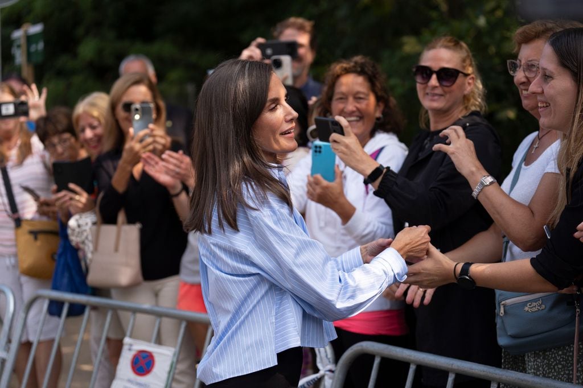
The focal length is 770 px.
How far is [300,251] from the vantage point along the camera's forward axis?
2.60 meters

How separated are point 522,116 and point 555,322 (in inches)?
121

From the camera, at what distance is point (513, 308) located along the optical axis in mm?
3051

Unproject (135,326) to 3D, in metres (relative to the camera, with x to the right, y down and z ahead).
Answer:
(-0.98, 0.83, 4.86)

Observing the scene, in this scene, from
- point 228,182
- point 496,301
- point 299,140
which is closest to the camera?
point 228,182

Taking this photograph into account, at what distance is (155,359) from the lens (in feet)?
13.3

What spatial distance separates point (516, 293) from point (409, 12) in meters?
5.00

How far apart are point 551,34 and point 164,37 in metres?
10.1

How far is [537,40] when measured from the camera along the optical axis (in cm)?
331

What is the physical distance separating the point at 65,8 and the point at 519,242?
11.2 meters

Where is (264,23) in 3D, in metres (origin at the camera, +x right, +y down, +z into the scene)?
(-0.39, -2.46, 11.08)

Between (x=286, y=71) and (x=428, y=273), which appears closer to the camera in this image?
(x=428, y=273)

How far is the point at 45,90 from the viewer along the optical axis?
6.54 m

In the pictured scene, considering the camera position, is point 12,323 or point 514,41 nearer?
point 514,41

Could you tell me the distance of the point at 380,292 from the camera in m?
2.68

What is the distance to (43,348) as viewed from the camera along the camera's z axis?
5.55 meters

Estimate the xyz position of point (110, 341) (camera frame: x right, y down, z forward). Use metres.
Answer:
(-1.21, 0.99, 5.16)

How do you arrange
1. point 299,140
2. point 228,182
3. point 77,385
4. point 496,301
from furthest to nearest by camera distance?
1. point 77,385
2. point 299,140
3. point 496,301
4. point 228,182

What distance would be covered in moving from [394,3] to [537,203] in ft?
15.6

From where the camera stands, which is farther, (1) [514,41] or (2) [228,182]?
(1) [514,41]

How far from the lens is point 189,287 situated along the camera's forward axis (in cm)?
487

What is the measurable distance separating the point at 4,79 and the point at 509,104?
17.6ft

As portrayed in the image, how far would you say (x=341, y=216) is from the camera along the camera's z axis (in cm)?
386
